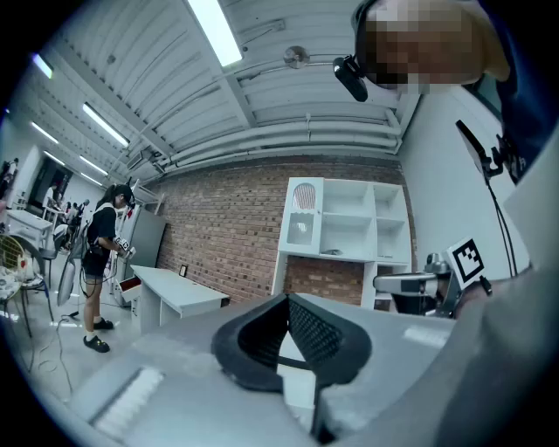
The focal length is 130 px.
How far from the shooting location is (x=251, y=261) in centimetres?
128.6

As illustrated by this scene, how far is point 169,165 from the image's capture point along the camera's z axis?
2.078 metres

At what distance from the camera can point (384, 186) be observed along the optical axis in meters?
0.890

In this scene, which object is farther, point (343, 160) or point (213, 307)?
point (343, 160)

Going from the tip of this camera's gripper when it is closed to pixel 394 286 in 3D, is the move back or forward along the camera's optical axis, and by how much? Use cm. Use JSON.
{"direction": "forward", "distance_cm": 5.2}

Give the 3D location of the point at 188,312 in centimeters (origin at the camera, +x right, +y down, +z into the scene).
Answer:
(-69.3, 62.4, 73.5)

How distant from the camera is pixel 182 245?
63.00 inches

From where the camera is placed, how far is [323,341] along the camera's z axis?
0.198 ft

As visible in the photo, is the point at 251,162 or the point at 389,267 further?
the point at 251,162

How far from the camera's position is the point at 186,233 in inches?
64.83

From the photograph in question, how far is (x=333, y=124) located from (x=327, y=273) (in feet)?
4.650

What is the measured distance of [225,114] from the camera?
56.78 inches

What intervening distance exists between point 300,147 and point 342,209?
908 mm

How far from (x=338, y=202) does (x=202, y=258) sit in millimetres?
1658

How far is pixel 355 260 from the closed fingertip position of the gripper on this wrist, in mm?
923

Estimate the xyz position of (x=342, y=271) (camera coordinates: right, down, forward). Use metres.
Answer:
(0.520, 0.389, 1.063)

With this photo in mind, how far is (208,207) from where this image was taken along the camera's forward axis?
1680 millimetres

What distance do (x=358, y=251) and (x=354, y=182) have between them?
22.67 inches

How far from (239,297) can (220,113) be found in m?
2.373

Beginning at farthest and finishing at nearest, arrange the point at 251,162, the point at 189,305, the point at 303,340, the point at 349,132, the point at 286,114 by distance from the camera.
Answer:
1. the point at 251,162
2. the point at 286,114
3. the point at 349,132
4. the point at 189,305
5. the point at 303,340

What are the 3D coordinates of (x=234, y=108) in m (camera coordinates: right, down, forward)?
(-0.560, -1.358, 1.158)

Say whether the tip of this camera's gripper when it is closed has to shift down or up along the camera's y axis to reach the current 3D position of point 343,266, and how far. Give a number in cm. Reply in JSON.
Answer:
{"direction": "down", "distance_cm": 29.9}

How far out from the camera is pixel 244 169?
1737mm

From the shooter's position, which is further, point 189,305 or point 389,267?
point 389,267

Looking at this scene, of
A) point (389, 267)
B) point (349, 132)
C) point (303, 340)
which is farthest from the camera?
point (349, 132)

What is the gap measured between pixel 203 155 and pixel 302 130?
1.553m

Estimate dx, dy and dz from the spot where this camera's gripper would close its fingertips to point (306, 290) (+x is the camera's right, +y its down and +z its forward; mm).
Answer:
(193, 511, 980)
